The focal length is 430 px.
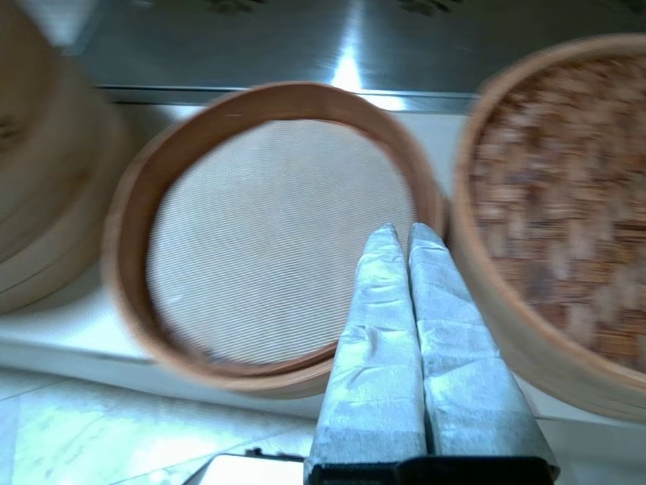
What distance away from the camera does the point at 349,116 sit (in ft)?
1.37

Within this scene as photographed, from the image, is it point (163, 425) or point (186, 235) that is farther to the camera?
point (163, 425)

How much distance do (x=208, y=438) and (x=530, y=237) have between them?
1.51 metres

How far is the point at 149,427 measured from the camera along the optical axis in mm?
1586

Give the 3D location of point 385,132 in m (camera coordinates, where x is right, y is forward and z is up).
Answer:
(0.058, 0.395, 0.101)

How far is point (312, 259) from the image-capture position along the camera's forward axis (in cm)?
37.7

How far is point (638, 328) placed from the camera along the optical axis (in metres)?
0.23

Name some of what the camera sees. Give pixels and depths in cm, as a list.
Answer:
- bamboo steamer lid (628, 203): 25.6 cm

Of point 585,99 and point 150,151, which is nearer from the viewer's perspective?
point 585,99

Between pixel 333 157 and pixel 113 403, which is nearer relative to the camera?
pixel 333 157

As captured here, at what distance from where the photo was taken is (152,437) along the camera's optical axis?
156.9 cm

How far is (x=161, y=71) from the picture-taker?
571 millimetres

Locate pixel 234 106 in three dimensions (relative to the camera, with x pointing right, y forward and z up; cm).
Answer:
(-8.3, 42.6, 13.0)

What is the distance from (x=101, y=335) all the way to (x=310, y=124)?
11.04 inches

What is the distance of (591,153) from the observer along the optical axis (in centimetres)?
27.7

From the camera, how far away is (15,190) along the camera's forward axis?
36.7 centimetres

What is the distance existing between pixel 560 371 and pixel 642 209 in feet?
0.38

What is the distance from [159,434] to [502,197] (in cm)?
161.4
